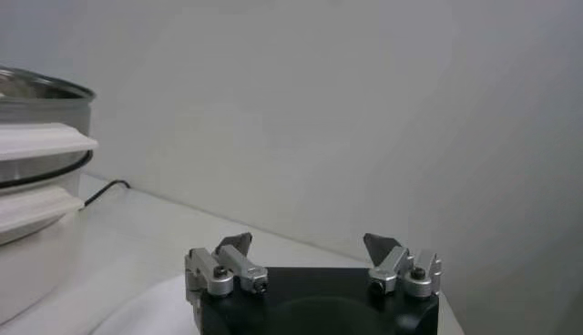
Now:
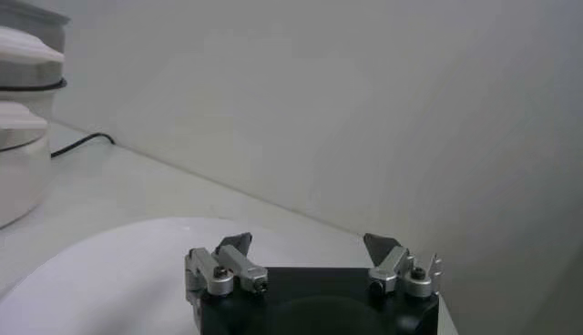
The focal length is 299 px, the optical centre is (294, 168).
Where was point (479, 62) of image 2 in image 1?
[479, 93]
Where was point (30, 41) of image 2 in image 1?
[67, 134]
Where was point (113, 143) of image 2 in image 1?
[129, 187]
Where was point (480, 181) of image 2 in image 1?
[489, 206]
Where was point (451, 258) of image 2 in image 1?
[466, 281]
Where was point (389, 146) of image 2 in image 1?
[397, 176]
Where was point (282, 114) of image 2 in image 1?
[291, 151]
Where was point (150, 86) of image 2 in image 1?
[162, 131]
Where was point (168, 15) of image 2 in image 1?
[176, 64]
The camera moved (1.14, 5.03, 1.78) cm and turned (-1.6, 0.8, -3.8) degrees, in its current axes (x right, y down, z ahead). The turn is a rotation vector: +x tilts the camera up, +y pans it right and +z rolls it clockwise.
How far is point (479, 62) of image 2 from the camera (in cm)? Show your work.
Match in image 1: (479, 93)
Lens distortion: small
Corrected for the turn = (479, 93) rotated by (1.6, -0.8, 3.8) degrees = (479, 97)
Parallax in y = 97 − 62 = 35 px
Pixels from centre = 97 − 168 = -71 px
Depth = (focal length × move down − pixels from centre × move ahead) ÷ parallax = (299 × 5.03 − (-71) × 1.78) ÷ 35 = (1503.97 − (-126.38)) ÷ 35 = 1630.35 ÷ 35 = 46.6 cm
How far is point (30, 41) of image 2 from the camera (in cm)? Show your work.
Match in image 1: (67, 134)
Lens distortion: small
Corrected for the turn = (67, 134) rotated by (1.6, -0.8, 3.8) degrees = (62, 110)
Parallax in y = 110 − 41 = 69 px
Pixels from centre = 110 − 168 = -58 px
Depth = (focal length × move down − pixels from centre × move ahead) ÷ parallax = (299 × 5.03 − (-58) × 1.78) ÷ 69 = (1503.97 − (-103.24)) ÷ 69 = 1607.21 ÷ 69 = 23.3 cm
